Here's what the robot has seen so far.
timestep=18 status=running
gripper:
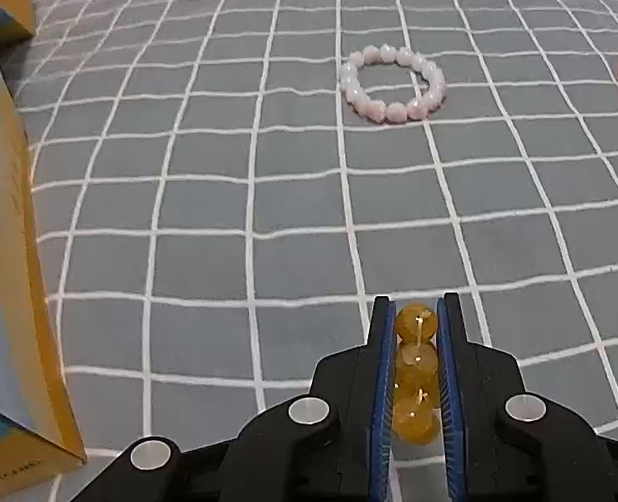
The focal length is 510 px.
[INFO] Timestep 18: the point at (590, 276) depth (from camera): 21.1 cm
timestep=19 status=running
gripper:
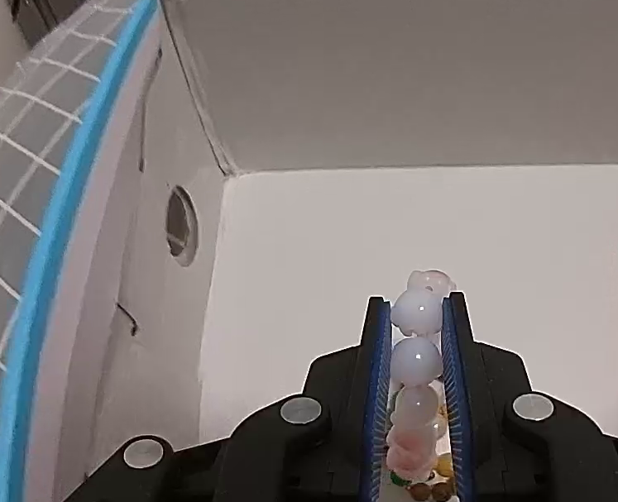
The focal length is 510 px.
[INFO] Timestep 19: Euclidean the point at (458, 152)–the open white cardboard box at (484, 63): 5.9 cm
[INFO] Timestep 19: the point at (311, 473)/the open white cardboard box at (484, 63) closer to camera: The point at (311, 473)
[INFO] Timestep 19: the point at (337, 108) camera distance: 22.5 cm
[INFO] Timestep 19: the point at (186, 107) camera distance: 21.3 cm
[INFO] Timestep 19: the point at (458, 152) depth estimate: 24.6 cm
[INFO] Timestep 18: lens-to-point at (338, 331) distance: 21.4 cm
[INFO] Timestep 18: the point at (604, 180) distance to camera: 23.9 cm
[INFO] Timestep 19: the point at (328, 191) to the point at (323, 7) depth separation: 8.0 cm
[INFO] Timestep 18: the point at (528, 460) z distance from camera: 6.7 cm
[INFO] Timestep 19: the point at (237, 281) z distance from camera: 24.0 cm
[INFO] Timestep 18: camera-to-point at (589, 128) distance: 26.5 cm
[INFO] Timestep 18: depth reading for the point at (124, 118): 30.1 cm
